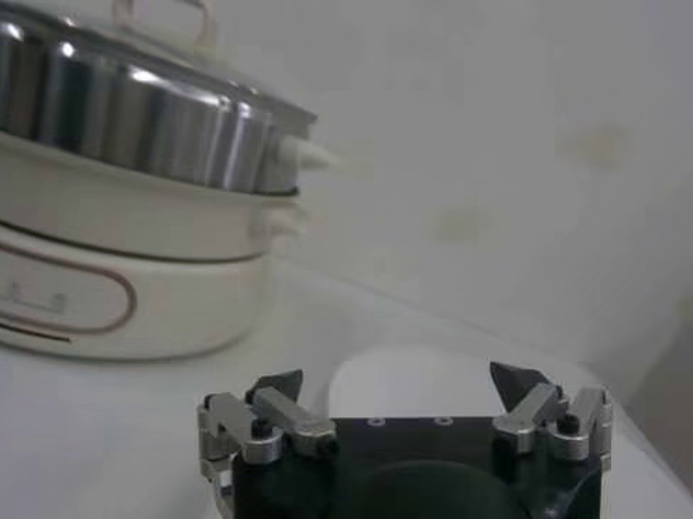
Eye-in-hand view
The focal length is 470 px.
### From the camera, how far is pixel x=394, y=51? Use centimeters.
approximately 68.7cm

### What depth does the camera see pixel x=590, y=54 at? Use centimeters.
approximately 63.2cm

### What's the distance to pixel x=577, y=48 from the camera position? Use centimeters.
approximately 63.3cm

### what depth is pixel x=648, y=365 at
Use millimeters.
approximately 705mm

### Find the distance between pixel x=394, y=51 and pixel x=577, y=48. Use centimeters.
approximately 25.9cm

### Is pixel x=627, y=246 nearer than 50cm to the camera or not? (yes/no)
no

